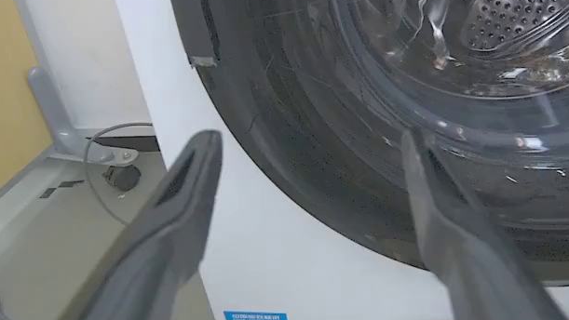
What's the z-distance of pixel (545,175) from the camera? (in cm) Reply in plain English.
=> Pixel (545,175) sits 34.6 centimetres from the camera.
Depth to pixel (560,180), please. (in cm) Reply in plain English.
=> From the viewpoint of this photo, pixel (560,180) is 34.3 centimetres away.
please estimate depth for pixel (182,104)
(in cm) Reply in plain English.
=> Pixel (182,104) is at a depth of 35.9 centimetres.
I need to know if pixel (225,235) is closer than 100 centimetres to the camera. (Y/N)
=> Y
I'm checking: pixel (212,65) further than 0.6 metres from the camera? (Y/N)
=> N
